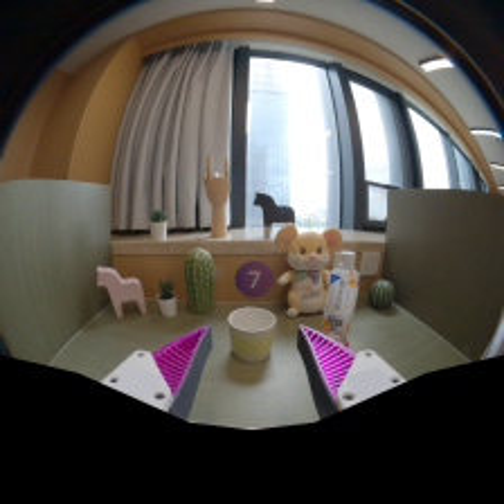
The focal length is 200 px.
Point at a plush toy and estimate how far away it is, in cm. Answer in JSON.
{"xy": [309, 255], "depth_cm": 49.5}
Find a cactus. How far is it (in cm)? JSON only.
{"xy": [199, 271], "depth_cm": 49.8}
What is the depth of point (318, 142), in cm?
115.0
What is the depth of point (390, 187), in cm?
112.7
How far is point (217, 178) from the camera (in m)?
0.627
